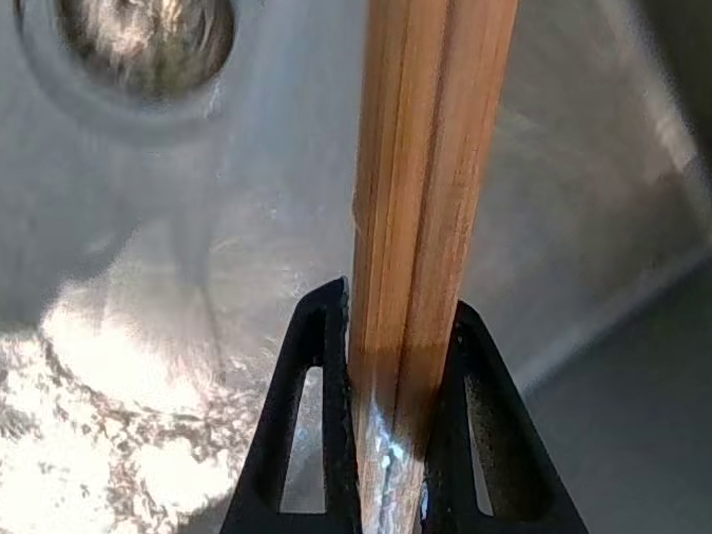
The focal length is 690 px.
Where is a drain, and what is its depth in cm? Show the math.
Pixel: (132, 17)
Edge pixels: (58, 26), (233, 26)
Size in the image = 233 − 58 = 175 px
Actual size ≈ 7.8 cm
Distance = focal length × actual size ÷ size in the image = 690 × 7.8 ÷ 175 = 30.8 cm
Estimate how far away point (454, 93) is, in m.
0.078
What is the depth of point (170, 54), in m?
0.311
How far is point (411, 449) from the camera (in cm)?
11.3
